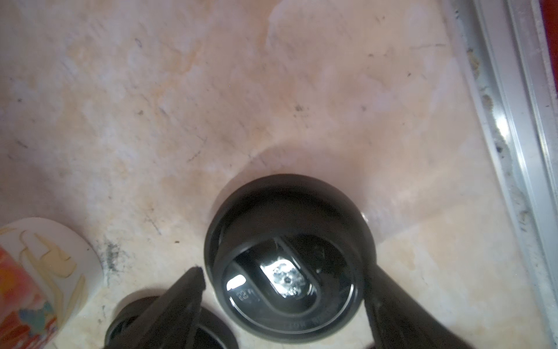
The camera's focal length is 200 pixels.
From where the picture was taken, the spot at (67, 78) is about 9.0 centimeters away.
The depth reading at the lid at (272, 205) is 8.9 centimeters.
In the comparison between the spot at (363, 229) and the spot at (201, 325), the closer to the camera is the spot at (363, 229).
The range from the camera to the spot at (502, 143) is 9.2 centimeters.
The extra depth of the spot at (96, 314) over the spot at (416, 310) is 7.0 centimeters.
